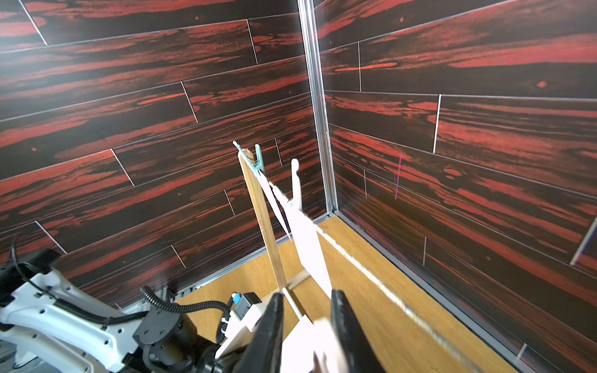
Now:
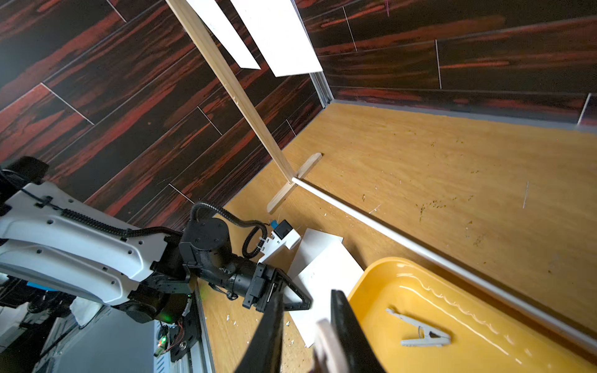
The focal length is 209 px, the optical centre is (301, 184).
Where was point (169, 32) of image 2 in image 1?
[227, 135]
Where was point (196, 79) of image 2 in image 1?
[232, 170]
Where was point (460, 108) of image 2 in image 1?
[435, 287]
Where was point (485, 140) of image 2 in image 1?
[448, 337]
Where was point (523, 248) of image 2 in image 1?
out of view
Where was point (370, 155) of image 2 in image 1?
[355, 298]
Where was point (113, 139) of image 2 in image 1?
[143, 200]
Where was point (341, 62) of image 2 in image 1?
[352, 194]
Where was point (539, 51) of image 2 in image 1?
[494, 294]
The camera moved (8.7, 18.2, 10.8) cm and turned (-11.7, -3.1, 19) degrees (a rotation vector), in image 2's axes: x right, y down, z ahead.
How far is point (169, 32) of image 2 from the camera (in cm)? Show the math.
Same point in image 1: (227, 135)
Lens distortion: small, but non-square pixels can throw off triangulation
Depth by eye ≈ 57.3 cm
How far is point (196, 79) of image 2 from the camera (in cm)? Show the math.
Same point in image 1: (232, 170)
Lens distortion: small, but non-square pixels can throw off triangulation
Depth by eye ≈ 64.3 cm
